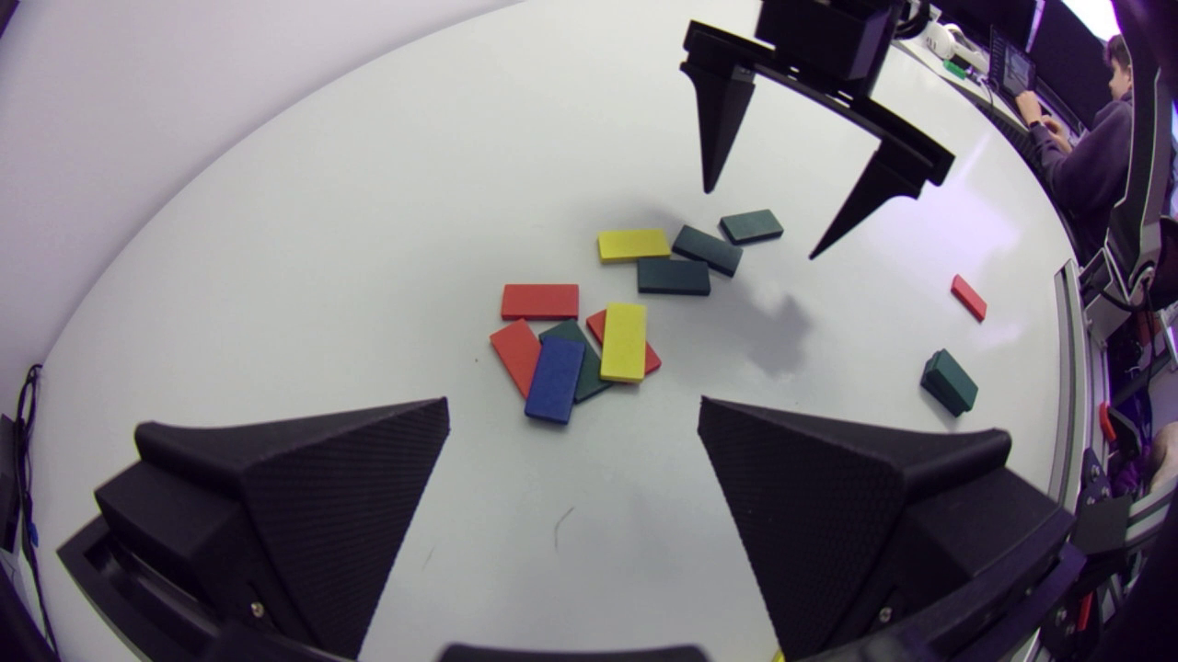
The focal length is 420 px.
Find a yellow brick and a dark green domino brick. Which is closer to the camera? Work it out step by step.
Yellow brick: pixel (623, 343), depth ≈ 20.6 cm
Dark green domino brick: pixel (697, 245), depth ≈ 24.8 cm
Compare the depths: 20.6 < 24.8
Closer: yellow brick
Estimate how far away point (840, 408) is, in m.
0.191
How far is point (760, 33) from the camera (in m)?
0.128
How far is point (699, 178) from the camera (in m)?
0.292
